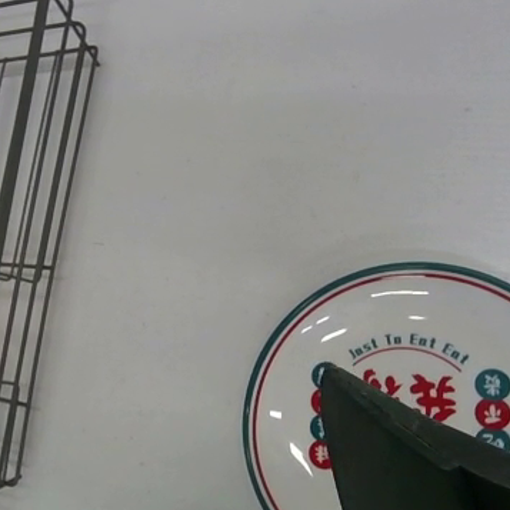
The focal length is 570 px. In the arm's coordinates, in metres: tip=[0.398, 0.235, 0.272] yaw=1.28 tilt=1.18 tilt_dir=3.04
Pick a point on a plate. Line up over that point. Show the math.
Plate: pixel (450, 340)
Spot straight below the gripper: (328, 426)
Offset right in the picture ≈ 0.078 m
Offset up in the picture ≈ 0.046 m
Picture right, in the arm's axes = (cos(yaw), sin(yaw)) = (cos(1.28), sin(1.28)) = (0.287, 0.958)
Picture up, in the arm's axes = (-sin(yaw), cos(yaw)) = (-0.958, 0.287)
Move = offset right × picture right + offset up × picture up = 0.078 × (0.287, 0.958) + 0.046 × (-0.958, 0.287) = (-0.022, 0.088) m
Target = tip + move = (0.398, 0.235) + (-0.022, 0.088) = (0.376, 0.323) m
Length of the move = √((-0.022)² + 0.088²) = 0.091 m
Already lined up (within 0.02 m)? 0.091 ≥ 0.02, so no
